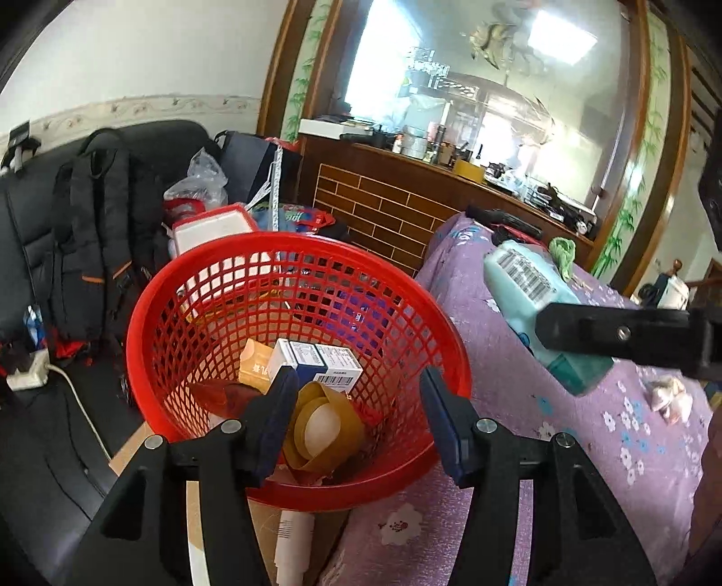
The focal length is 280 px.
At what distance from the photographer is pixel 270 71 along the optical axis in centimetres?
87.6

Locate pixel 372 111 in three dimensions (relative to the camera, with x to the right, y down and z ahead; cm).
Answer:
(5.4, -81.4, 99.7)

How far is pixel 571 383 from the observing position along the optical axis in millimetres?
83

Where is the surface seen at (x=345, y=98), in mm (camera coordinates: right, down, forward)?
(-63, -908, 1011)

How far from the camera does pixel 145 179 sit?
439 mm

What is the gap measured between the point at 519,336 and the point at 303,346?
0.176 meters

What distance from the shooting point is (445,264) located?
41.5cm

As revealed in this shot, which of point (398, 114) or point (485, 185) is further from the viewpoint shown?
point (398, 114)

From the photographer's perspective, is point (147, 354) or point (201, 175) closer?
point (147, 354)

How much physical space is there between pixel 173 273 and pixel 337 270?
13.5 centimetres

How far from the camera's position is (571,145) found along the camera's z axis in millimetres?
702

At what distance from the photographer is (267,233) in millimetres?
214

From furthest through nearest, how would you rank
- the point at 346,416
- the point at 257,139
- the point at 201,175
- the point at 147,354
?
the point at 257,139, the point at 201,175, the point at 346,416, the point at 147,354

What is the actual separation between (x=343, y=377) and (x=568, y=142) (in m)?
1.150

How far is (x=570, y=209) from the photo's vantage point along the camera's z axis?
0.747m

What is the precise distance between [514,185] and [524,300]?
2.973ft

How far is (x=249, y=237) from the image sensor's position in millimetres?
202
